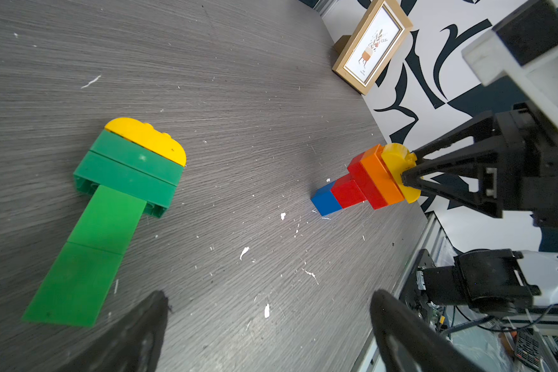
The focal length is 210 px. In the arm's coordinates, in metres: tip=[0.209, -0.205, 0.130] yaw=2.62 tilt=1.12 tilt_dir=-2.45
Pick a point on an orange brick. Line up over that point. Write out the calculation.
Orange brick: at (373, 163)
Where the gripper would land: (183, 311)
Error right in the picture ≈ 0.158 m
Error up in the picture ≈ 0.139 m
Picture right, in the arm's axes = (cos(yaw), sin(yaw)) = (cos(2.62), sin(2.62)) = (-0.867, 0.498)
Picture up, in the arm's axes = (-sin(yaw), cos(yaw)) = (-0.498, -0.867)
Move = error right × picture right + error up × picture up = 0.158 × (-0.867, 0.498) + 0.139 × (-0.498, -0.867) = (-0.206, -0.042) m
Goal = tip + move = (0.209, -0.205) + (-0.206, -0.042) = (0.003, -0.247) m
Distance to move = √((-0.206)² + (-0.042)²) = 0.210 m
Lined up to begin with (within 0.02 m)? 0.210 ≥ 0.02, so no
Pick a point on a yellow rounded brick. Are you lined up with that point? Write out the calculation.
Yellow rounded brick: at (137, 131)
Where the gripper would land: (183, 311)
Error right in the picture ≈ -0.071 m
Error up in the picture ≈ 0.118 m
Picture right, in the arm's axes = (cos(yaw), sin(yaw)) = (cos(2.62), sin(2.62)) = (-0.867, 0.498)
Picture up, in the arm's axes = (-sin(yaw), cos(yaw)) = (-0.498, -0.867)
Move = error right × picture right + error up × picture up = -0.071 × (-0.867, 0.498) + 0.118 × (-0.498, -0.867) = (0.003, -0.138) m
Goal = tip + move = (0.209, -0.205) + (0.003, -0.138) = (0.212, -0.343) m
Distance to move = √(0.003² + (-0.138)²) = 0.138 m
Lined up (within 0.02 m)? 0.138 ≥ 0.02, so no
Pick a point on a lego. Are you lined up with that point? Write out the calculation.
Lego: at (347, 192)
Where the gripper would land: (183, 311)
Error right in the picture ≈ 0.173 m
Error up in the picture ≈ 0.130 m
Picture right, in the arm's axes = (cos(yaw), sin(yaw)) = (cos(2.62), sin(2.62)) = (-0.867, 0.498)
Picture up, in the arm's axes = (-sin(yaw), cos(yaw)) = (-0.498, -0.867)
Move = error right × picture right + error up × picture up = 0.173 × (-0.867, 0.498) + 0.130 × (-0.498, -0.867) = (-0.215, -0.027) m
Goal = tip + move = (0.209, -0.205) + (-0.215, -0.027) = (-0.006, -0.232) m
Distance to move = √((-0.215)² + (-0.027)²) = 0.217 m
Lined up (within 0.02 m)? 0.217 ≥ 0.02, so no
